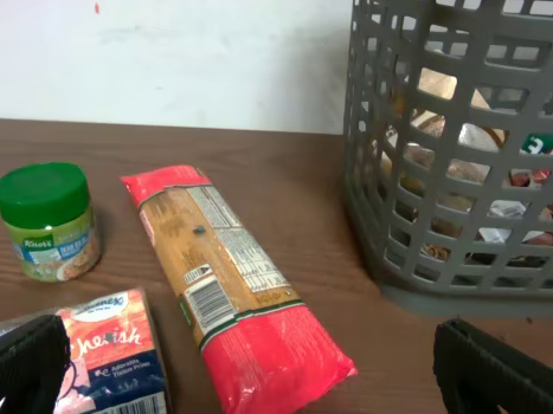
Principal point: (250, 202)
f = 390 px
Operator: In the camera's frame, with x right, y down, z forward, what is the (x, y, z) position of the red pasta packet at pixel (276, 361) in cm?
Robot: (1.5, 9.9, 23.9)
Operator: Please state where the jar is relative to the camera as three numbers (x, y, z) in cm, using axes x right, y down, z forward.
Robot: (-15.9, -0.9, 29.0)
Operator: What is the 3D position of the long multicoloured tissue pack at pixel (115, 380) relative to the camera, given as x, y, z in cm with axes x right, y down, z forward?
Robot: (-7.2, 9.4, 20.1)
